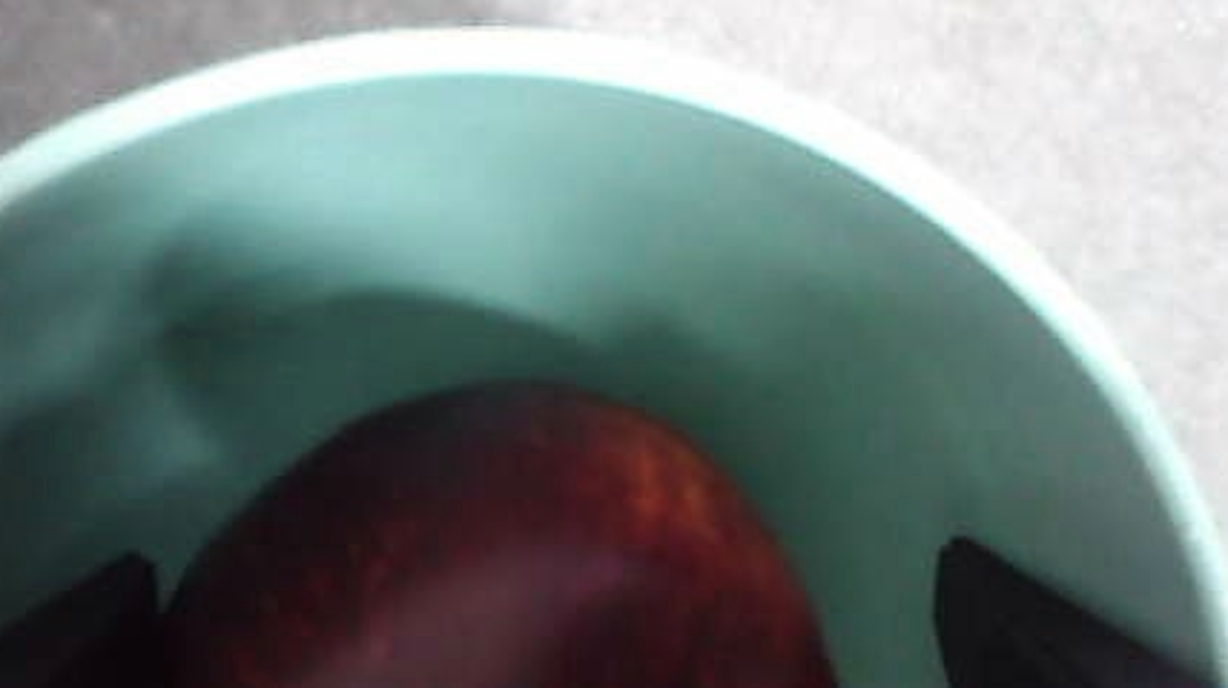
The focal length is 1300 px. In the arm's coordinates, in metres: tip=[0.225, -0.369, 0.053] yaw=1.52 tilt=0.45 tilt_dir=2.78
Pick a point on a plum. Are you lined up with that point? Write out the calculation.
Plum: pixel (506, 686)
Where the gripper would land: (562, 583)
Gap right in the image ≈ -0.008 m
Gap up in the image ≈ -0.002 m
Image right, in the arm's axes = (cos(yaw), sin(yaw)) = (cos(1.52), sin(1.52)) = (0.051, 0.999)
Image up, in the arm's axes = (-sin(yaw), cos(yaw)) = (-0.999, 0.051)
Move = gap right × image right + gap up × image up = -0.008 × (0.051, 0.999) + (-0.002) × (-0.999, 0.051) = (0.002, -0.008) m
New position = tip + move = (0.225, -0.369) + (0.002, -0.008) = (0.227, -0.377) m
Length of the move = √(0.002² + (-0.008)²) = 0.008 m
Lined up (within 0.02 m)? 0.008 < 0.02, so yes
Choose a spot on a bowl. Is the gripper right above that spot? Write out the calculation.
Bowl: pixel (474, 173)
Where the gripper would land: (562, 583)
Gap right in the image ≈ -0.008 m
Gap up in the image ≈ 0.039 m
Image right, in the arm's axes = (cos(yaw), sin(yaw)) = (cos(1.52), sin(1.52)) = (0.051, 0.999)
Image up, in the arm's axes = (-sin(yaw), cos(yaw)) = (-0.999, 0.051)
Move = gap right × image right + gap up × image up = -0.008 × (0.051, 0.999) + 0.039 × (-0.999, 0.051) = (-0.039, -0.006) m
New position = tip + move = (0.225, -0.369) + (-0.039, -0.006) = (0.186, -0.375) m
Length of the move = √((-0.039)² + (-0.006)²) = 0.039 m
Lined up (within 0.02 m)? 0.039 ≥ 0.02, so no
